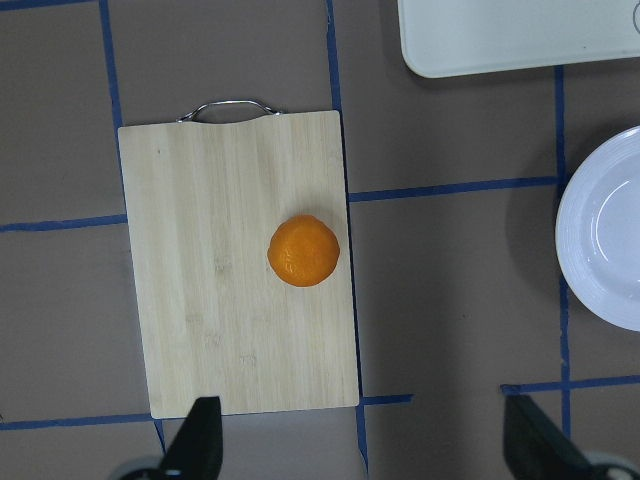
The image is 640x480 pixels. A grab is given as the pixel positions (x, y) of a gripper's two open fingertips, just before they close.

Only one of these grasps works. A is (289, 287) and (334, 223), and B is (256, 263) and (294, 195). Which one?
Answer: A

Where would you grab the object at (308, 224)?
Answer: [[262, 235], [345, 265]]

